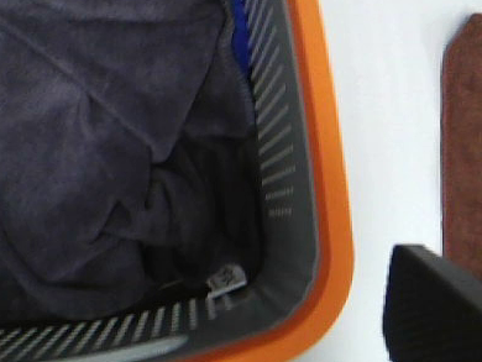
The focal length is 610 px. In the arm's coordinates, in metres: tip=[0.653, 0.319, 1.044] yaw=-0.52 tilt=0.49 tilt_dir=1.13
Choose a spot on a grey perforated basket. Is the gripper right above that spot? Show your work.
Grey perforated basket: pixel (279, 313)
Spot straight below the gripper: (191, 236)
Offset right in the picture ≈ 0.039 m
Offset up in the picture ≈ -0.027 m
Picture right, in the arm's axes = (cos(yaw), sin(yaw)) = (cos(-0.52), sin(-0.52)) = (0.868, -0.497)
Picture up, in the arm's axes = (-sin(yaw), cos(yaw)) = (0.497, 0.868)
Move = offset right · picture right + offset up · picture up = 0.039 · (0.868, -0.497) + (-0.027) · (0.497, 0.868) = (0.020, -0.043) m
Goal = tip + move = (0.653, 0.319) + (0.020, -0.043) = (0.673, 0.276) m
Distance to move = √(0.020² + (-0.043)²) = 0.047 m
Lined up (within 0.02 m)? 0.047 ≥ 0.02, so no
